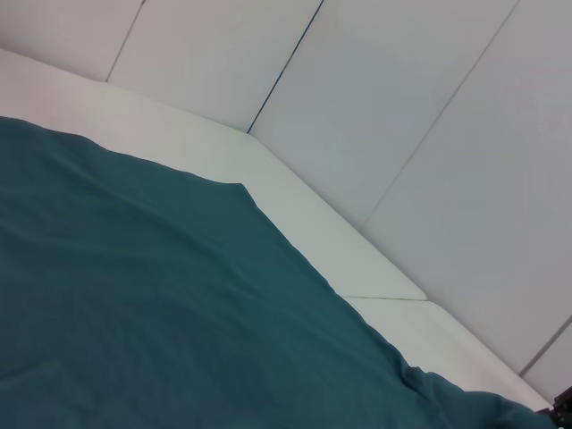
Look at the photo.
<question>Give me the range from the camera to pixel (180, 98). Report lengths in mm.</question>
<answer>1097 mm</answer>
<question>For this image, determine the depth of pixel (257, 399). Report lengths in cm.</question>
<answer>43.8 cm</answer>
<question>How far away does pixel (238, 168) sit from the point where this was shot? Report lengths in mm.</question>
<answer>986 mm</answer>
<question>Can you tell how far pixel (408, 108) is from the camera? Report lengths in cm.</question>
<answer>101.5 cm</answer>
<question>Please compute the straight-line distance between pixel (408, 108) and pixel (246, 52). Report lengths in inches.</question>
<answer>14.0 in</answer>
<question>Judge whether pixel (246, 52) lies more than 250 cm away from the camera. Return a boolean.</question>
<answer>false</answer>
